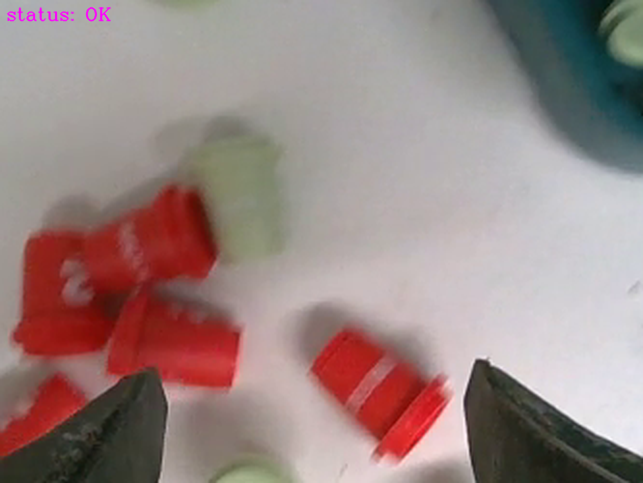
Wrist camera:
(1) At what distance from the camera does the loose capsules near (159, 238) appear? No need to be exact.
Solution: About 26 cm.
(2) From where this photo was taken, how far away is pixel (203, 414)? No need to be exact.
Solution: About 28 cm.
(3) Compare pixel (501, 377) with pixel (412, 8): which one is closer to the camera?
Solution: Pixel (501, 377).
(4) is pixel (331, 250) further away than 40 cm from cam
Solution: No.
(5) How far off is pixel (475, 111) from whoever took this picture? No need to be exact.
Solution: About 29 cm.
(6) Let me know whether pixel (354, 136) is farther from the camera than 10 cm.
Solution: Yes.
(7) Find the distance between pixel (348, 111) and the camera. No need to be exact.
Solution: About 29 cm.
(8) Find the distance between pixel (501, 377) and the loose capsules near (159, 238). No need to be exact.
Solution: About 16 cm.
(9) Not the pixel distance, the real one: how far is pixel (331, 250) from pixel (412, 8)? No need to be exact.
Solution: About 10 cm.
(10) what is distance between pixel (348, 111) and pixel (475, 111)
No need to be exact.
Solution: About 5 cm.
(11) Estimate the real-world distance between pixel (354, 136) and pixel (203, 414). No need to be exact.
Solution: About 12 cm.
